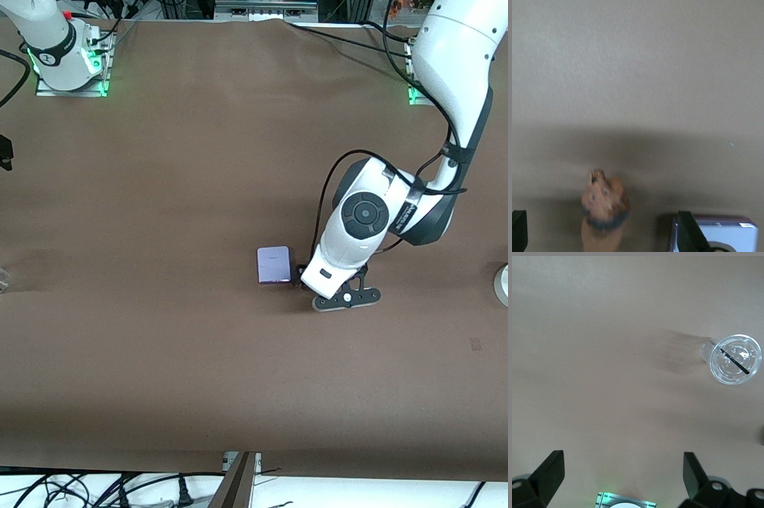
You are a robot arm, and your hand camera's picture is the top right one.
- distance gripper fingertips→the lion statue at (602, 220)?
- 0.002m
